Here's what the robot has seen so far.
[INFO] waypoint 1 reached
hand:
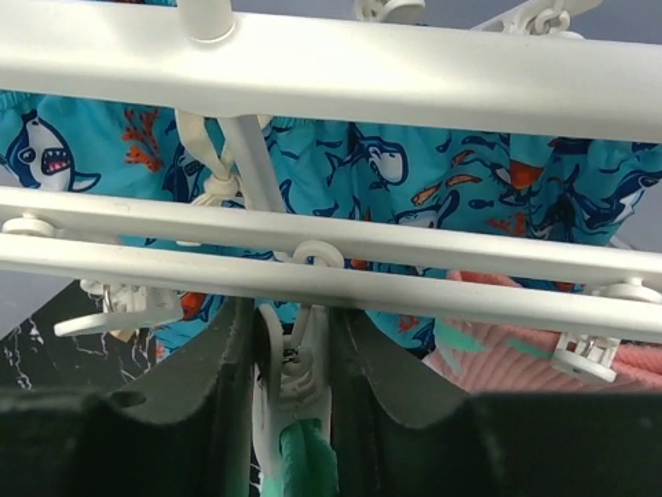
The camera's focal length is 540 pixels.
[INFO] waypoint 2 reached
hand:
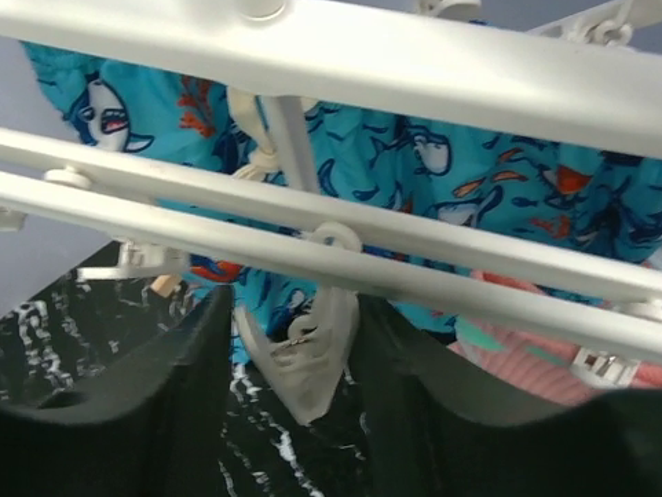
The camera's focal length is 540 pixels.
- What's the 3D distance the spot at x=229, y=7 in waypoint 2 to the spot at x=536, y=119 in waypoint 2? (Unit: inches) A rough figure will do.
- 3 inches
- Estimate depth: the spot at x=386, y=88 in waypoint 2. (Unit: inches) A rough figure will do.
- 5 inches
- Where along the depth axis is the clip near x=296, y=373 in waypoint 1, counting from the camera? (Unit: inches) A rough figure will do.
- 5 inches
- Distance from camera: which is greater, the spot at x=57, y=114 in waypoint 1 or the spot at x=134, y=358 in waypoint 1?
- the spot at x=134, y=358 in waypoint 1
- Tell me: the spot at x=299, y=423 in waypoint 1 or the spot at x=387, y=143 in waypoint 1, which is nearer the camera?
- the spot at x=299, y=423 in waypoint 1
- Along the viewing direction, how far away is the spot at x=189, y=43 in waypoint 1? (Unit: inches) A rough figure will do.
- 4 inches
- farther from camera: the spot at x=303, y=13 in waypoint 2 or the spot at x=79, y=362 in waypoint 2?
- the spot at x=79, y=362 in waypoint 2
